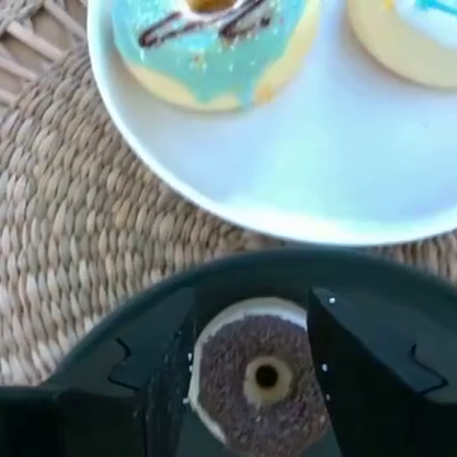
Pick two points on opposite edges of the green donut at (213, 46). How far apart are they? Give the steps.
Actual size ≈ 7.0 cm
Opposite edges: (121, 55), (305, 55)
Apparent size = 305 - 121 = 184 px
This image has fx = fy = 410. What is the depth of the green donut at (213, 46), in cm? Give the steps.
Distance = focal length * actual size / apparent size = 410 * 7.0 / 184 = 15.6 cm
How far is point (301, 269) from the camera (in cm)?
13.9
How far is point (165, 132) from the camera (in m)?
0.168
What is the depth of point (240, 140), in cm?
17.0
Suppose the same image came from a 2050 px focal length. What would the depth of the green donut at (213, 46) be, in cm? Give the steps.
Distance = focal length * actual size / apparent size = 2050 * 7.0 / 184 = 78.0 cm
